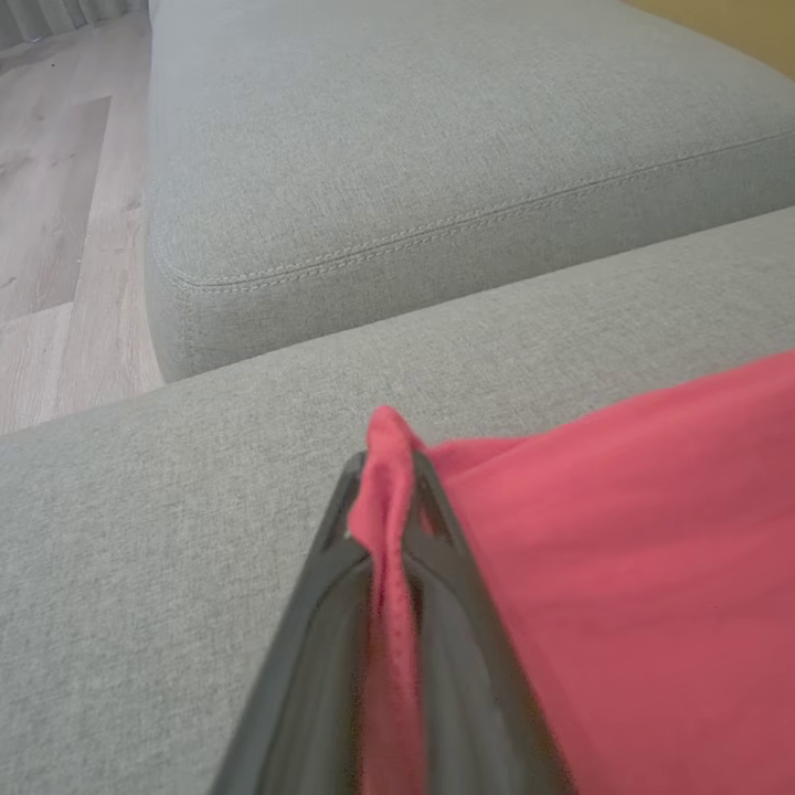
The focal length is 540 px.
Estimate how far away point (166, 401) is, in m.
0.240
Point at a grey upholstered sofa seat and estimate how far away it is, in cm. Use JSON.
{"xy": [417, 150], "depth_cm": 37.7}
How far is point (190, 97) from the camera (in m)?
0.530
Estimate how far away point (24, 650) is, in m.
0.157
